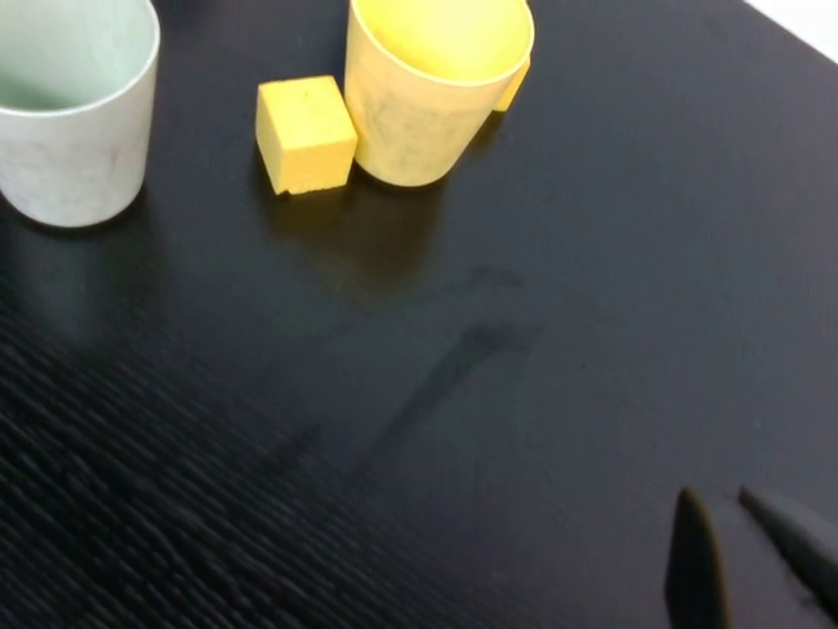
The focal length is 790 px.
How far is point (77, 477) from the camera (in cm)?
29.9
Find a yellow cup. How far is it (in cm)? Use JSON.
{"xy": [432, 79], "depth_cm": 32.5}
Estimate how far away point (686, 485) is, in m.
0.364
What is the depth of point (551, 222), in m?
0.412
